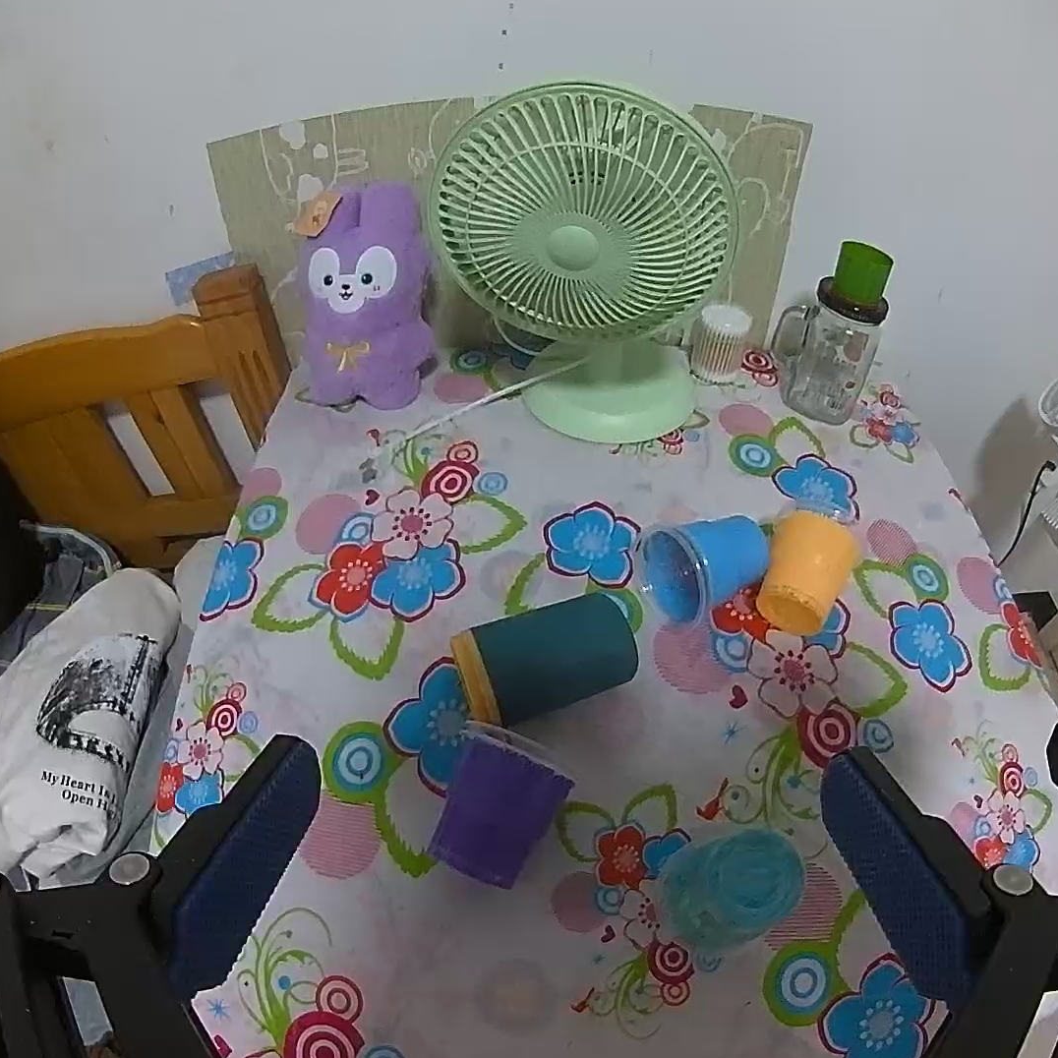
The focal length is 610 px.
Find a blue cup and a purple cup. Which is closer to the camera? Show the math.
Blue cup: at (699, 562), depth ≈ 38.3 cm
Purple cup: at (508, 793), depth ≈ 30.0 cm
Depths: 30.0 < 38.3
Closer: purple cup
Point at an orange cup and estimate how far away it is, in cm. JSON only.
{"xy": [814, 554], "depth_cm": 40.3}
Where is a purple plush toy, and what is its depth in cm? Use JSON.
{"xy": [366, 269], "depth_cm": 48.8}
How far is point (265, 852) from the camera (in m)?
0.084
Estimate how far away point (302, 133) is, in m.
0.427
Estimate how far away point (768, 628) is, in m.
0.437
